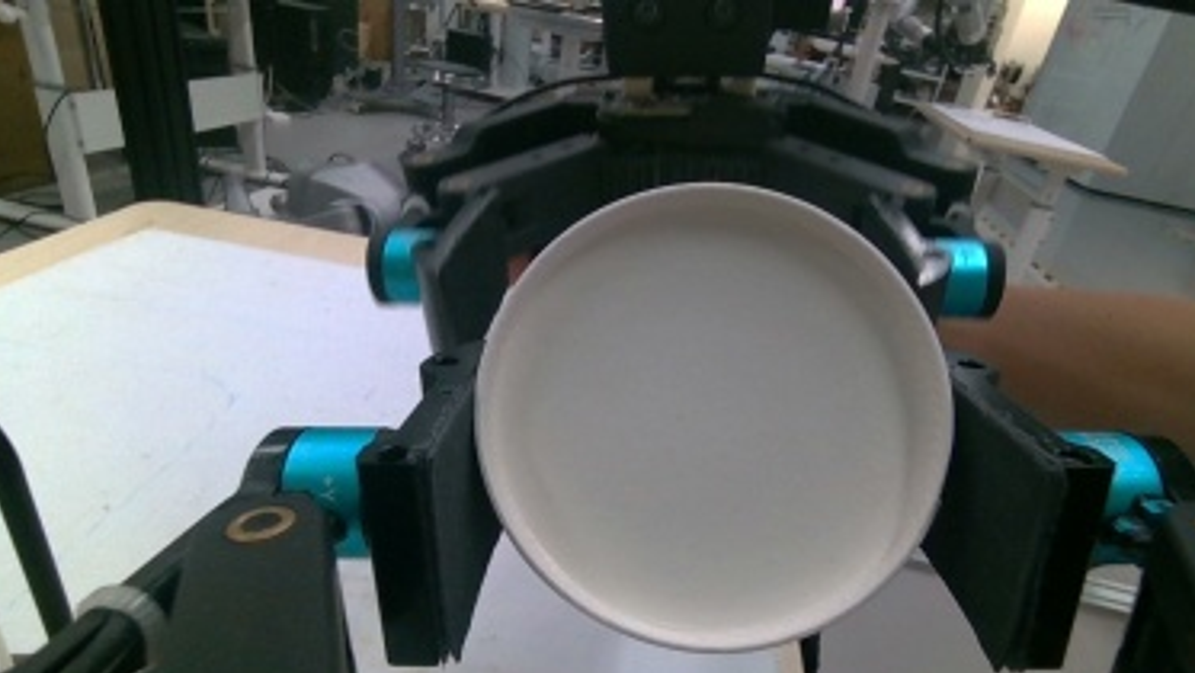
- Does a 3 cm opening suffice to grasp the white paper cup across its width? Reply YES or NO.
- NO.
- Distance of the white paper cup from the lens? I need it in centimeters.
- 8.9 cm.
